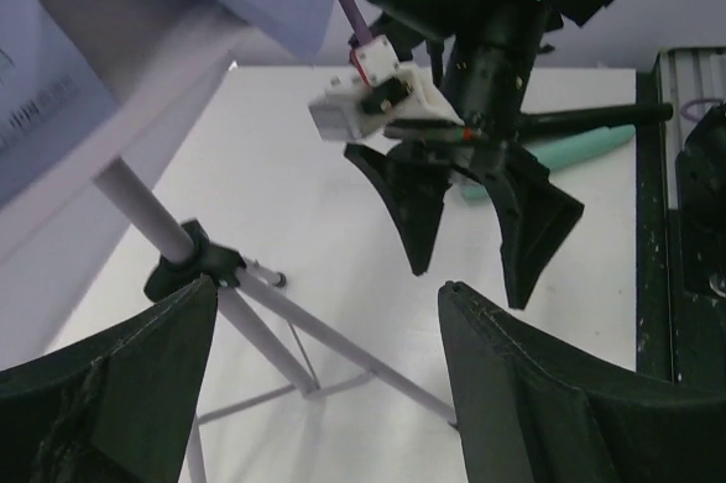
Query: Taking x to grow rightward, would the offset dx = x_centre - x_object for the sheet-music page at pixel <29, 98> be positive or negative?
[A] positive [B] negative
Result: [A]
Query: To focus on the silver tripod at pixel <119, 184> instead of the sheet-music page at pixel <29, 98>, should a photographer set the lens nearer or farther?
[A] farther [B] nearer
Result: [A]
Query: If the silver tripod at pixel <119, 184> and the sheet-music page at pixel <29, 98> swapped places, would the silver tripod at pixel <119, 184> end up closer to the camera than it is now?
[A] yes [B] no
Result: [A]
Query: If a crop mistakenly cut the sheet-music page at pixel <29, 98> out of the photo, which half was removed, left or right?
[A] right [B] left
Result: [B]
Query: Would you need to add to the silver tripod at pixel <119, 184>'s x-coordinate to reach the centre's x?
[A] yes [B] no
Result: [A]
